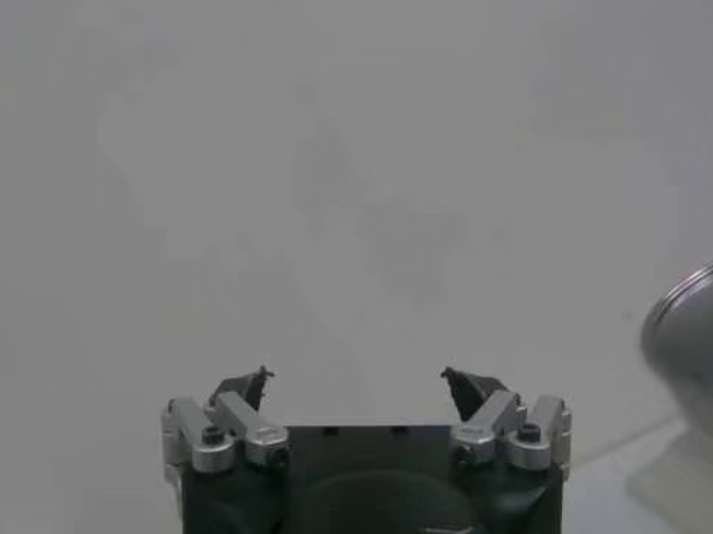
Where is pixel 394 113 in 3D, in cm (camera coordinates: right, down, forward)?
(3.2, -13.4, 42.0)

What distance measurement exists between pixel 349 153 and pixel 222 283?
16.5 centimetres

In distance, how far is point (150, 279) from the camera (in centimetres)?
44.1

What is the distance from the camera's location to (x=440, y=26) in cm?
41.9

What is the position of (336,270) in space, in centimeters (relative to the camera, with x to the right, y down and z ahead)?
(-1.9, 0.3, 42.6)

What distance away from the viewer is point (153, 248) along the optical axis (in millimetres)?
440

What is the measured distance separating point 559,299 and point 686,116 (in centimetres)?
18.0

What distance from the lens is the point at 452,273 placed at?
1.364 feet

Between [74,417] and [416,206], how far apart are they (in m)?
0.386

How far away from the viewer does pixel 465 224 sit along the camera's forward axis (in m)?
0.415

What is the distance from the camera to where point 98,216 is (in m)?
0.443

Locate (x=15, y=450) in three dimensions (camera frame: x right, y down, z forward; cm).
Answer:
(-34.5, 18.6, 46.0)

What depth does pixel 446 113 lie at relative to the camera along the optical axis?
16.41 inches

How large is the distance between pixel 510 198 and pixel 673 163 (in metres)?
0.131

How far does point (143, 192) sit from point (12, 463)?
0.308m

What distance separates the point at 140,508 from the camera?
0.451 meters

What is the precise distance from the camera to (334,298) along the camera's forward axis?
16.78 inches

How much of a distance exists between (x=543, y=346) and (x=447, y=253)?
0.111 meters
